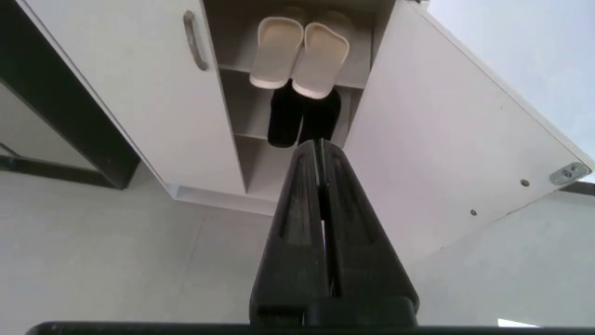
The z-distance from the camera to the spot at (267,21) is 60 centimeters.
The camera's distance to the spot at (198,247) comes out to 104 centimeters.
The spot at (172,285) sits 99 centimeters from the camera.
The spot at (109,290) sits 98 centimeters from the camera.
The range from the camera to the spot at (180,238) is 106 centimeters.
